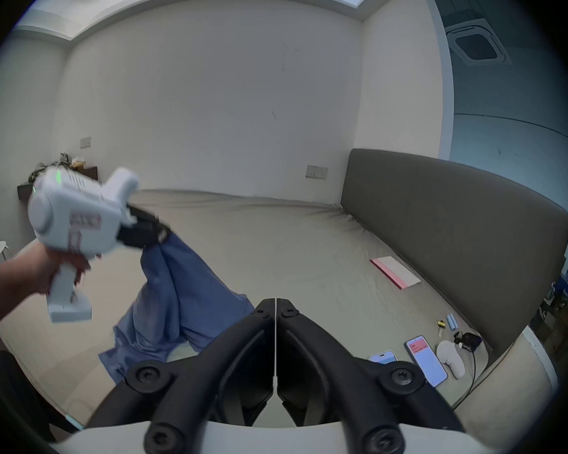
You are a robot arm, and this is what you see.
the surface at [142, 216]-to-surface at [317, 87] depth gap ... 91.5 centimetres
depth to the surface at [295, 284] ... 56.8 centimetres
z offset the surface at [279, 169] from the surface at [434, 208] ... 75.6 centimetres
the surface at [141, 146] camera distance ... 109.0 centimetres
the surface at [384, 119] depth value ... 98.0 centimetres
